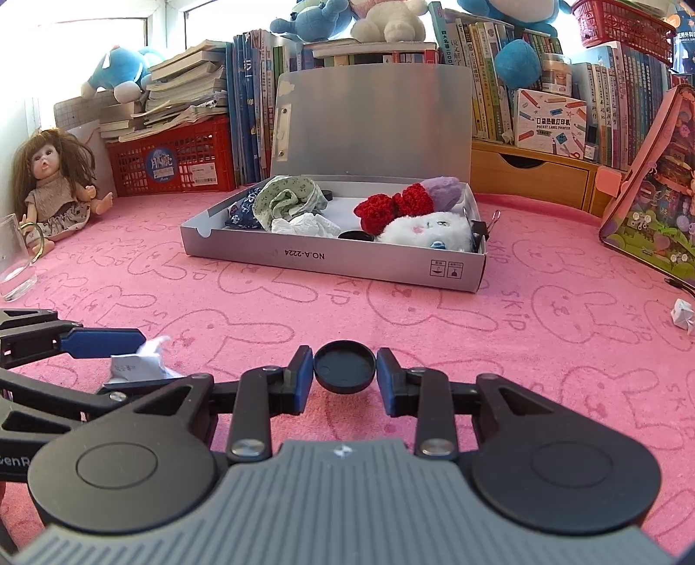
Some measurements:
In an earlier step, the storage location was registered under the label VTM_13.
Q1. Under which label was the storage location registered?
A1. VTM_13

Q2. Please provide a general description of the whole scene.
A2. A gripper is positioned over a surface covered with a pink cloth bearing rabbit outlines, with a round black object between its fingertips. Beyond it stands an open grey box containing fabric and fluffy items. Books, red baskets, plush toys and a long-haired doll are arranged in the background.

Q3. Give me the direct distance from the box seen at (335,260) to pixel (403,233). (Unit: mm) Number only.
A3. 62

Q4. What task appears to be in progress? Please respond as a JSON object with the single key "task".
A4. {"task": "handling a round black object, possibly to pick it up or place it in the open grey box"}

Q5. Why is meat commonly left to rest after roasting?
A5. Resting allows the juices to redistribute, so that less liquid is lost when the meat is carved.

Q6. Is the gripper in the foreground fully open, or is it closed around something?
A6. Closed around an object

